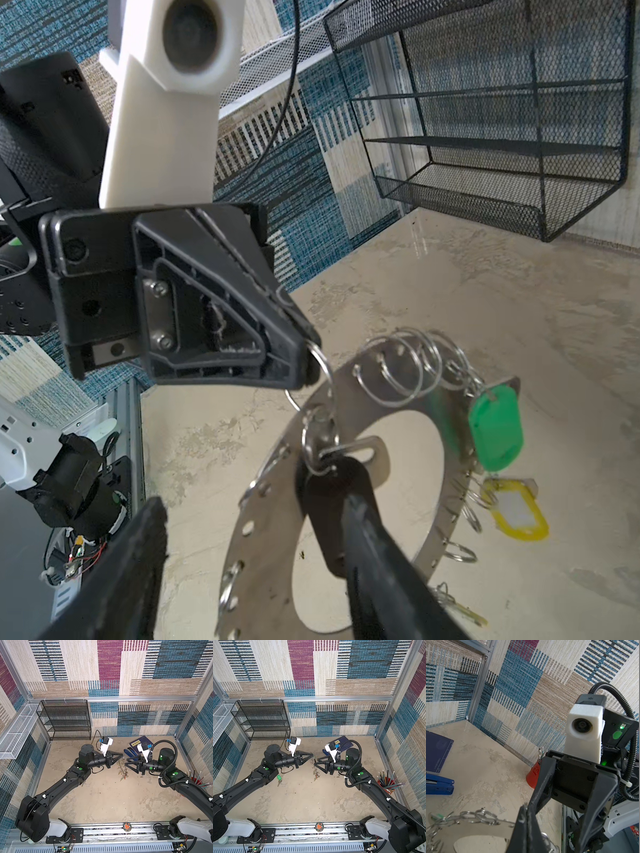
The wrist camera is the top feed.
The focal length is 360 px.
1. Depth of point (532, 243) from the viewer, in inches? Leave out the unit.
24.4
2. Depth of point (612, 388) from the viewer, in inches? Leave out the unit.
16.3
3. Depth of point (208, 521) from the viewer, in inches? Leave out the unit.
17.3
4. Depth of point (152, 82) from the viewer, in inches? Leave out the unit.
4.6
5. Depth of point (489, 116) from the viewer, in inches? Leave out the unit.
24.1
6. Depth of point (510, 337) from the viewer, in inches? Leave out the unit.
19.6
